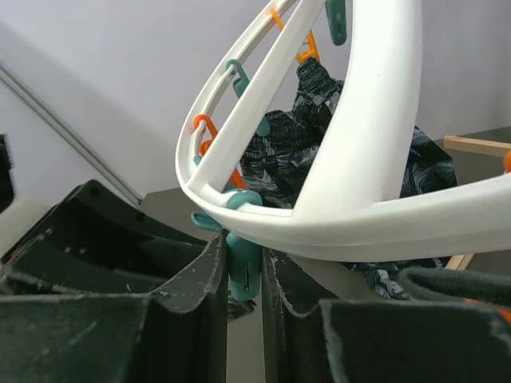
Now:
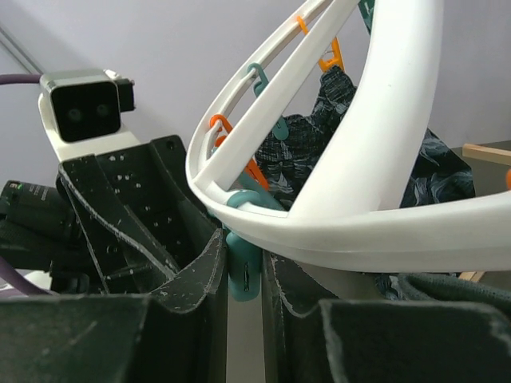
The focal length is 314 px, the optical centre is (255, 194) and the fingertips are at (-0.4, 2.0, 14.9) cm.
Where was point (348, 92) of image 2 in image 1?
[324, 84]
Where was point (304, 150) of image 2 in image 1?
[286, 145]
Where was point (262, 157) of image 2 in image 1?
[245, 154]
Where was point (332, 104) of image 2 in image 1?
[310, 96]
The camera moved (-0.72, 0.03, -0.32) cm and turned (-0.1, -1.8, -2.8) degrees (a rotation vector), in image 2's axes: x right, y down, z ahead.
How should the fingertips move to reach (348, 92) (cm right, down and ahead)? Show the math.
In image 1: (324, 84)
Lens distortion: small
With the camera's turn undone = (324, 84) rotated by (0.1, 1.8, 2.8) degrees = (340, 86)
Shift in x = 340 - 348 = -8 px, too small to triangulate
Depth by eye ≈ 31.0 cm
Right of the camera = (x - centre x) × depth / focal length = (348 - 255) × 31.0 / 314 = 9.2 cm
Down from the camera = (y - centre y) × depth / focal length = (92 - 194) × 31.0 / 314 = -10.1 cm
Offset = (right, down, depth) - fingertips = (9.2, -10.1, 31.0) - (-0.4, 2.0, 14.9) = (9.6, -12.1, 16.1) cm
Is that point where the fingertips would close? no
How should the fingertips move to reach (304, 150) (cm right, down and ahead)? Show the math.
In image 1: (286, 145)
Lens distortion: small
With the camera's turn undone = (286, 145) rotated by (0.1, 1.8, 2.8) degrees = (298, 146)
Shift in x = 298 - 304 = -6 px, too small to triangulate
Depth by eye ≈ 34.9 cm
Right of the camera = (x - centre x) × depth / focal length = (304 - 255) × 34.9 / 314 = 5.4 cm
Down from the camera = (y - centre y) × depth / focal length = (150 - 194) × 34.9 / 314 = -4.9 cm
Offset = (right, down, depth) - fingertips = (5.4, -4.9, 34.9) - (-0.4, 2.0, 14.9) = (5.8, -6.9, 20.0) cm
Is that point where the fingertips would close? no
